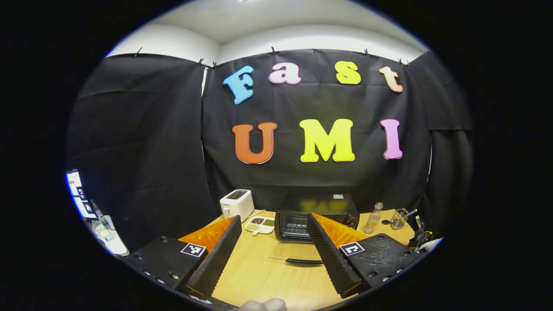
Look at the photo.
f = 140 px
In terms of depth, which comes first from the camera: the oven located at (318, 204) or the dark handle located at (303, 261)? The dark handle.
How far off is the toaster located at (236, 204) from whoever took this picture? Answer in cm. Approximately 63.1 centimeters.
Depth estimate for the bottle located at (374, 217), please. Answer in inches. Approximately 17.2 inches.
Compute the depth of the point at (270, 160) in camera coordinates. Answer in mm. Approximately 868 millimeters.
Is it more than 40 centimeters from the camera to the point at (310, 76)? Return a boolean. True
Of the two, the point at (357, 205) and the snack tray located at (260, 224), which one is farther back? The point at (357, 205).
